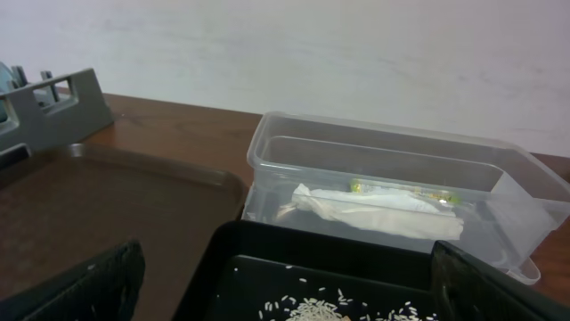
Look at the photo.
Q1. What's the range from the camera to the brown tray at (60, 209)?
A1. 12.9 inches.

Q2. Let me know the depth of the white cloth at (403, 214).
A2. 13.5 inches.

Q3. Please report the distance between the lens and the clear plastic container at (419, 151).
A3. 14.9 inches.

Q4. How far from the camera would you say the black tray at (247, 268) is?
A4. 11.2 inches.

